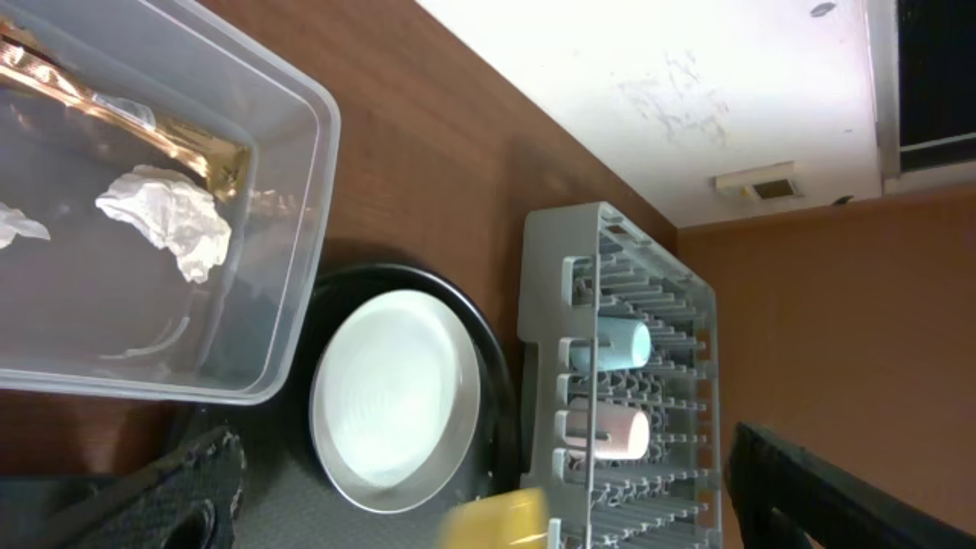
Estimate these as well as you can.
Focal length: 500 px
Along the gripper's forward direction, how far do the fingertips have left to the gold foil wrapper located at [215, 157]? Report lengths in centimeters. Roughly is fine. Around 24 cm.
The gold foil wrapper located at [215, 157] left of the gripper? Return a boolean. True
